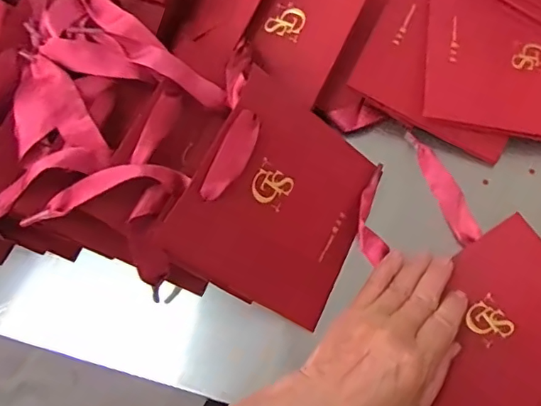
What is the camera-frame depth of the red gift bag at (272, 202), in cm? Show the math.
Opposite edges: (326, 123), (228, 292)
True span across the view ≈ 13.9 cm
Span in the image = √((326 − 228)² + (292 − 123)²) = 195 px
Focal length ≈ 520 px
Distance from the camera = focal length × true span ÷ span in the image = 520 × 13.9 ÷ 195 = 37.1 cm
